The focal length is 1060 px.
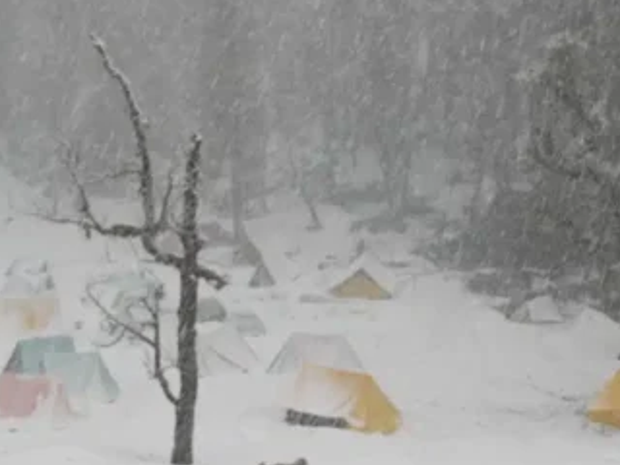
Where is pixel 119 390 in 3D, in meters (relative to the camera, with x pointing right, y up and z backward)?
(-3.69, -3.07, -21.17)

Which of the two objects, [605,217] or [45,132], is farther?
[45,132]

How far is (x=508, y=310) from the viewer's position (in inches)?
1269

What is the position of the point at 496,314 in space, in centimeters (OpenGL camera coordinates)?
(574, -254, -3235)

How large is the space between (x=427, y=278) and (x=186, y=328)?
24.3m

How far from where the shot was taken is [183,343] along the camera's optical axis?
14.1m

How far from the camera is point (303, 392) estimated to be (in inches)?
744

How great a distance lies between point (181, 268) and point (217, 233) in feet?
106

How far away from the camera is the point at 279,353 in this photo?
23.2m

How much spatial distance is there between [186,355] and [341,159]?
42.6m

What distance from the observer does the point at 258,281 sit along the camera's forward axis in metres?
37.1

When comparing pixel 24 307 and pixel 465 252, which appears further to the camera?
pixel 465 252

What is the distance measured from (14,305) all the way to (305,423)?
1143 cm

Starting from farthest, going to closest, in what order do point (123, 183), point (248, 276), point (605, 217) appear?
point (123, 183), point (248, 276), point (605, 217)

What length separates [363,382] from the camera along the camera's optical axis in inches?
734

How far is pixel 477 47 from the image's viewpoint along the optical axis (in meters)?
43.5

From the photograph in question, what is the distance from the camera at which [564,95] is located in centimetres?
2072

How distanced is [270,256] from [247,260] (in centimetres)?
253

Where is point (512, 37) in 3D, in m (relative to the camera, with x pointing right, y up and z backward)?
(7.66, 7.39, -39.79)

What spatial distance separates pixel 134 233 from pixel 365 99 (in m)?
35.7

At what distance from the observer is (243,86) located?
45.0m

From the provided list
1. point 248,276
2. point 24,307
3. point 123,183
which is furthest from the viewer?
point 123,183
